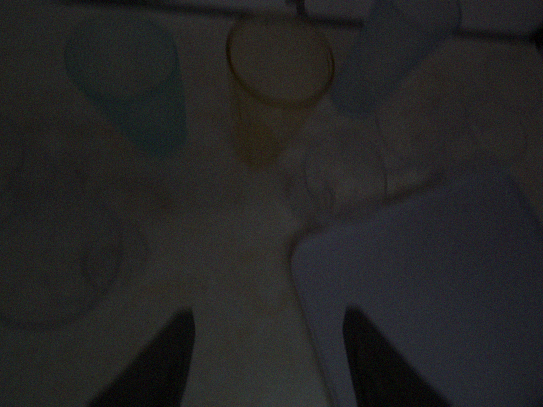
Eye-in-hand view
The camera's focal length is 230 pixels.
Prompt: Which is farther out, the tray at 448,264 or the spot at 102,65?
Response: the tray at 448,264

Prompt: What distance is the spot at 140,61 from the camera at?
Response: approximately 204 millimeters

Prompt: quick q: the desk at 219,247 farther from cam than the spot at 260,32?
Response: yes

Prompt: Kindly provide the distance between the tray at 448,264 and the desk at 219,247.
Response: approximately 298 millimeters

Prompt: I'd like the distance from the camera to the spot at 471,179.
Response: approximately 352 millimeters

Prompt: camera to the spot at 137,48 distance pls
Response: approximately 195 millimeters

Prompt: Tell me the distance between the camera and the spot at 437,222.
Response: approximately 320 millimeters

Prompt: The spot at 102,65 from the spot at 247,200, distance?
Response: approximately 182 millimeters

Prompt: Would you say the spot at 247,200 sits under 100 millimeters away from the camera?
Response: no

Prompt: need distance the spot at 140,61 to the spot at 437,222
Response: approximately 398 millimeters

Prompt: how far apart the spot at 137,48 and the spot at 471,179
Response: approximately 464 millimeters

